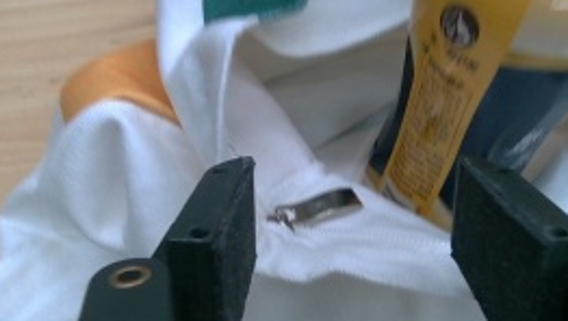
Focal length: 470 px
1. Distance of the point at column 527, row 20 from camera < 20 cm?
yep
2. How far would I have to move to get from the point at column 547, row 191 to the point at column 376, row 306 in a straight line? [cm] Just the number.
7.3
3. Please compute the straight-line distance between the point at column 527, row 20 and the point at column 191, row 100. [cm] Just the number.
8.7
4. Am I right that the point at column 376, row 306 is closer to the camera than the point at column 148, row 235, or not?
nope
